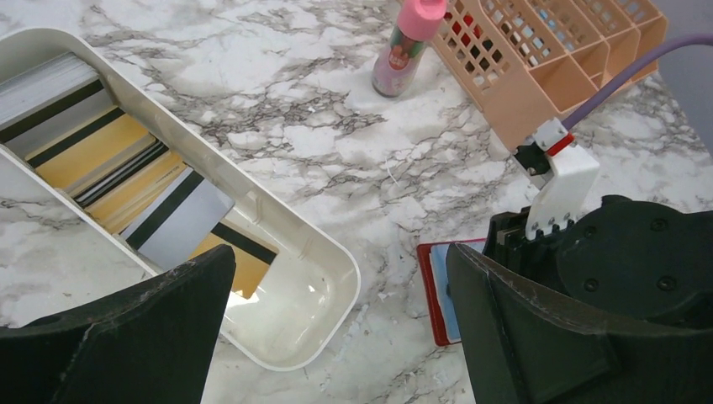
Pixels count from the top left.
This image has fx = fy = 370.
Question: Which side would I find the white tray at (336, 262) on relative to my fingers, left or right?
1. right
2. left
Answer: 2.

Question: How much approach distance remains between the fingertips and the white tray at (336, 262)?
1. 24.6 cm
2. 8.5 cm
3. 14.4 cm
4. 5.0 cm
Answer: 2.

